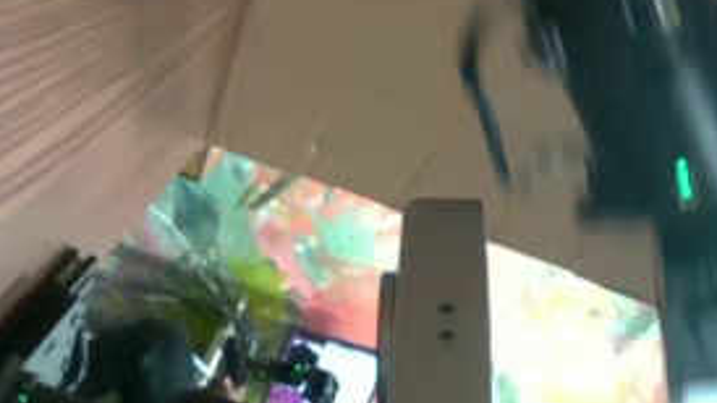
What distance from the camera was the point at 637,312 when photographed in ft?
8.221

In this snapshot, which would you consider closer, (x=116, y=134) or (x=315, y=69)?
(x=116, y=134)

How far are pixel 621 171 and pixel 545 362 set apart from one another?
7.866ft

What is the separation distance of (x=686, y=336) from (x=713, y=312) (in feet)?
0.047

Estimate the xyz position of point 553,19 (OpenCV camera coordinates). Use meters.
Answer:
(0.064, -0.058, 0.277)

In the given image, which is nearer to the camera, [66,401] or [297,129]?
[66,401]

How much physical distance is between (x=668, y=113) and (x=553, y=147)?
0.650m

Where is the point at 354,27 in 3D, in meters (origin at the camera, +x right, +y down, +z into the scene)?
(-0.001, -0.175, 0.891)

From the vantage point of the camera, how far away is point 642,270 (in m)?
0.957

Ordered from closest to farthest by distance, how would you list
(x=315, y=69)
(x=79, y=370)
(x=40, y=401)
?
(x=40, y=401) → (x=79, y=370) → (x=315, y=69)

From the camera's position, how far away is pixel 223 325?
98.71 inches

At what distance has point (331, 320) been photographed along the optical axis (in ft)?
8.451

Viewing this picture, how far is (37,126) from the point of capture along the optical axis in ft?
1.470

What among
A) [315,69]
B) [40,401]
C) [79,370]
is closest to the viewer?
[40,401]

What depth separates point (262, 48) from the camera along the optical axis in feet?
2.994

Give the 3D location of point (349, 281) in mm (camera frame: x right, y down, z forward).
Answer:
(-21, 241, 2534)

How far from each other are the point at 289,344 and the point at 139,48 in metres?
2.044

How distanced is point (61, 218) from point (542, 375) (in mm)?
2253

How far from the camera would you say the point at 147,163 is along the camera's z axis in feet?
2.354

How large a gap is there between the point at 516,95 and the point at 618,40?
0.635 m

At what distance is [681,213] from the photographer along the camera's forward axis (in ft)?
0.932

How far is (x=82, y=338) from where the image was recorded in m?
0.569
